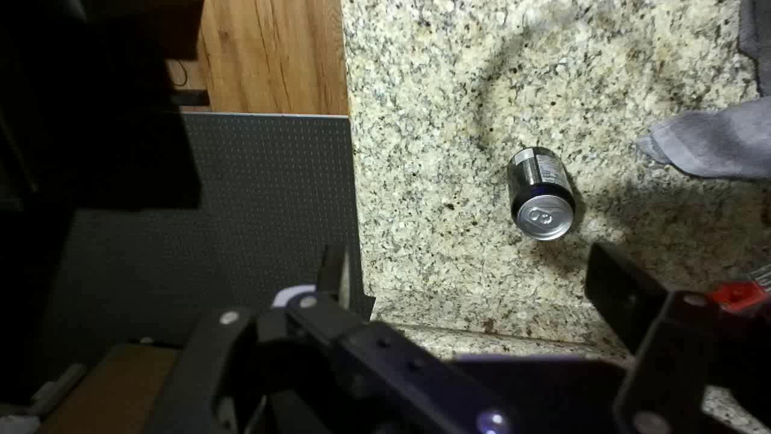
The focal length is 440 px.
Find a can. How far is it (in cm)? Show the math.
Position in the image: (542, 202)
Endpoints: (509, 196), (571, 191)
Apparent span = √((571 − 509)² + (196 − 191)²) = 62 px
True span ≈ 6.1 cm
Depth = focal length × true span / apparent span = 440 × 6.1 / 62 = 43.3 cm
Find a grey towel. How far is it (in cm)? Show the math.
Position in the image: (713, 143)
Endpoints: (704, 111), (704, 176)
Apparent span = 176 − 111 = 65 px
True span ≈ 7.0 cm
Depth = focal length × true span / apparent span = 440 × 7.0 / 65 = 47.4 cm
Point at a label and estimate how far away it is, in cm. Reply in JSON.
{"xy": [550, 166], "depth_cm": 48.4}
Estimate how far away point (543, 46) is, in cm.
48.0
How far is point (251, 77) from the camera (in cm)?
146.7
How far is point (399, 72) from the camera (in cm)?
52.2
